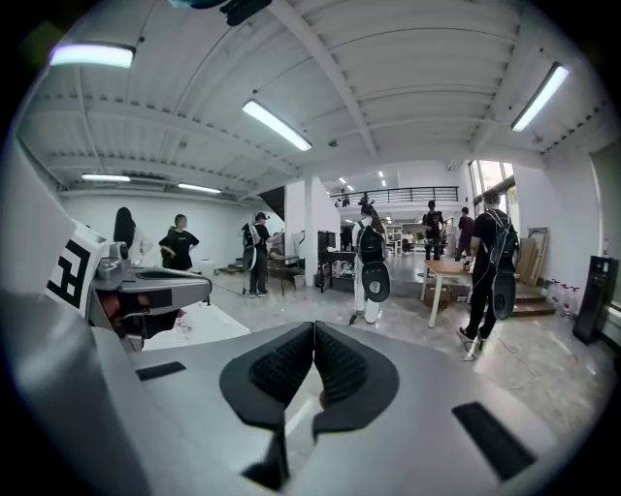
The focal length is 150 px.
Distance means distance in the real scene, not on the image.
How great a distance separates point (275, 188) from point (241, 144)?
2.151 m

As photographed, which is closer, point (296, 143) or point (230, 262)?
point (296, 143)

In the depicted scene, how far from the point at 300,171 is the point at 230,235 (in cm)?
368.9

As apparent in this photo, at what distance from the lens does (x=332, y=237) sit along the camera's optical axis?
15.862 ft

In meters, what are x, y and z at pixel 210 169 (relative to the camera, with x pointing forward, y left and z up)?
(2.983, 2.671, 2.116)

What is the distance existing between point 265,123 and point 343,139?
148.5cm

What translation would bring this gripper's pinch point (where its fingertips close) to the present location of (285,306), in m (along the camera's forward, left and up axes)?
(2.324, 0.496, -0.901)

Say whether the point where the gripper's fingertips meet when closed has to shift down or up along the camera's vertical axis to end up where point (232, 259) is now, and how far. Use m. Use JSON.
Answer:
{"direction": "down", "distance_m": 0.242}

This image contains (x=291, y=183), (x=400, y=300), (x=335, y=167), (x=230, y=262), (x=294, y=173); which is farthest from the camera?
(x=230, y=262)

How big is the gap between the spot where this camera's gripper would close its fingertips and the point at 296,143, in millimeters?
2558

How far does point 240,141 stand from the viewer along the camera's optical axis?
2127mm

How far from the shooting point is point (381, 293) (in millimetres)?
1687

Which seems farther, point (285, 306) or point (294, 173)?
point (294, 173)

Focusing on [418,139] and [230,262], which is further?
[230,262]

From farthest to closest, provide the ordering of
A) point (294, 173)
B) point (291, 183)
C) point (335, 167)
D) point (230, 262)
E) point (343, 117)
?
point (230, 262) > point (291, 183) > point (294, 173) > point (335, 167) > point (343, 117)

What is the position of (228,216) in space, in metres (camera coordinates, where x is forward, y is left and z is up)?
(5.094, 3.321, 1.360)

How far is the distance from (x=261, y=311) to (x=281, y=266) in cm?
206.6

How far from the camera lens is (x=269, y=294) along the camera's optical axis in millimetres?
2959

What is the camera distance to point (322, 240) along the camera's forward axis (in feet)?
13.399

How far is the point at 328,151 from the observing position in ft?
8.951

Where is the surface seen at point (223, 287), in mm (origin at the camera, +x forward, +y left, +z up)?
(3334, 2320, -906)

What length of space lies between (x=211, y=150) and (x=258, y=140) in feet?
3.518

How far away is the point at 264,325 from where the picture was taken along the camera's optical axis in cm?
181.7

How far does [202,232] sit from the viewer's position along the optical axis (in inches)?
172.82

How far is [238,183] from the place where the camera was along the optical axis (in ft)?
13.071

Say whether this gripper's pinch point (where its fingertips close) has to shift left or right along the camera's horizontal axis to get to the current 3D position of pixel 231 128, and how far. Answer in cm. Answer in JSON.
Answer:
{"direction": "left", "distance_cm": 135.8}

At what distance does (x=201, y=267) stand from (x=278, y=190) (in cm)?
363.0
